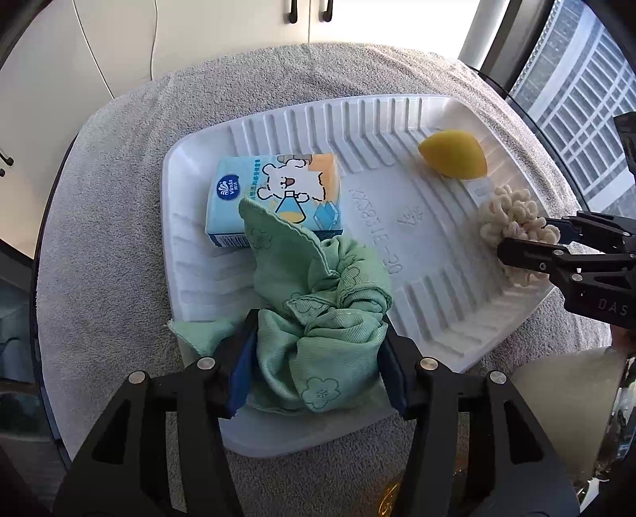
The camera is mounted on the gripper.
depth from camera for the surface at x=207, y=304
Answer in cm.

About 11.7 cm

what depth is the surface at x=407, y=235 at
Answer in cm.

About 15.1 cm

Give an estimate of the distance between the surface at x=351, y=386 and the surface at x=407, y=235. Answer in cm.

About 10.2 cm

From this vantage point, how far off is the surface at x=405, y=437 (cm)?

About 10.6 cm

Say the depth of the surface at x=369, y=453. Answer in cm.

About 10.2 cm

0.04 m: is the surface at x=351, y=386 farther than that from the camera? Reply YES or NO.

YES

